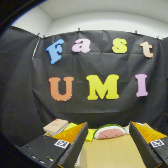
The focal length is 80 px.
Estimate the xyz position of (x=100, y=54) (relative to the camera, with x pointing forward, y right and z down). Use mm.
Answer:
(900, 171, -393)

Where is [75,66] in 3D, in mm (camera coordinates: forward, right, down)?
(955, -105, -227)

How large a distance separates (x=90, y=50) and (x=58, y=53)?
1.380 feet

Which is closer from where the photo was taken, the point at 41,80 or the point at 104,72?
the point at 104,72

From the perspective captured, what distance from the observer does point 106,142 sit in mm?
526

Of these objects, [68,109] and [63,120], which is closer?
[63,120]

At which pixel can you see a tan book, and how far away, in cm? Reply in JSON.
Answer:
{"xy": [56, 126], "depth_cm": 69.6}

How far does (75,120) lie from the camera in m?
0.913

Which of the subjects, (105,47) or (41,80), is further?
(41,80)

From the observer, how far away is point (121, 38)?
0.855 meters

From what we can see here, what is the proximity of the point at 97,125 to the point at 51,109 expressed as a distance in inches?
23.81

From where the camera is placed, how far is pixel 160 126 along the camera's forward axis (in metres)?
0.673

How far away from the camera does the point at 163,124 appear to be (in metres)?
0.628

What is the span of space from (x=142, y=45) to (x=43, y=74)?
137.9 cm

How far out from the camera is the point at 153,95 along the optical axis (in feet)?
2.448

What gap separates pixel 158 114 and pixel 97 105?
2.732 feet

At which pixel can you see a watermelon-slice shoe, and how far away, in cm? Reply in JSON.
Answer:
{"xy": [109, 132], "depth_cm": 56.9}

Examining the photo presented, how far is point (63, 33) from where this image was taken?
101.6 centimetres

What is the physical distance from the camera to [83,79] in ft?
3.056
